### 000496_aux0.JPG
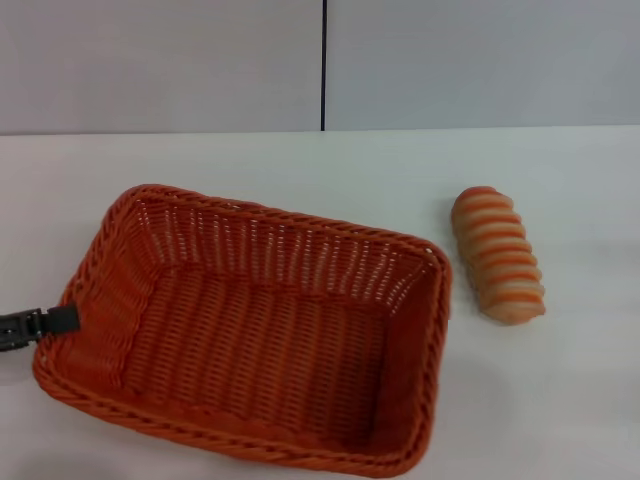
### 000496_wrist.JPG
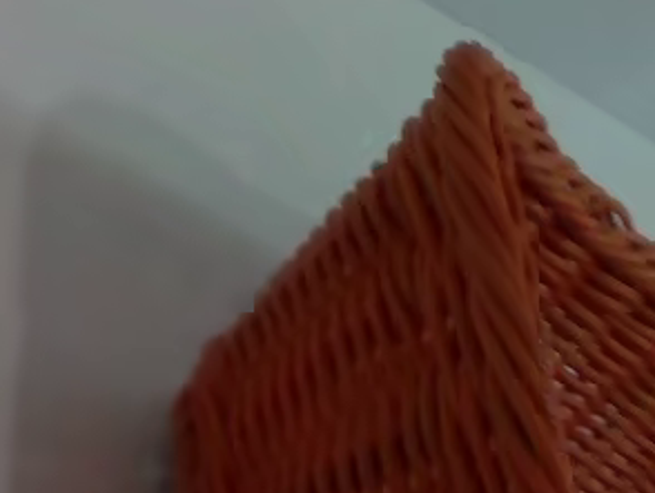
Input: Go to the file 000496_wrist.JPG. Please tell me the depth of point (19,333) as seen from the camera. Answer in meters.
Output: about 0.320 m
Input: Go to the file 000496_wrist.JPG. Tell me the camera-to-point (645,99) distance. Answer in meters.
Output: about 0.628 m
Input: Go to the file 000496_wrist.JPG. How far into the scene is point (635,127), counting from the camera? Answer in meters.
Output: about 0.656 m
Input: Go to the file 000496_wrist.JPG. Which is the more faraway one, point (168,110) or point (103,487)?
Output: point (168,110)
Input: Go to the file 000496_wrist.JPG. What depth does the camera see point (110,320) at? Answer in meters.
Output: about 0.344 m
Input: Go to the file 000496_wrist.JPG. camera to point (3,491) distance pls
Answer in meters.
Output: about 0.299 m
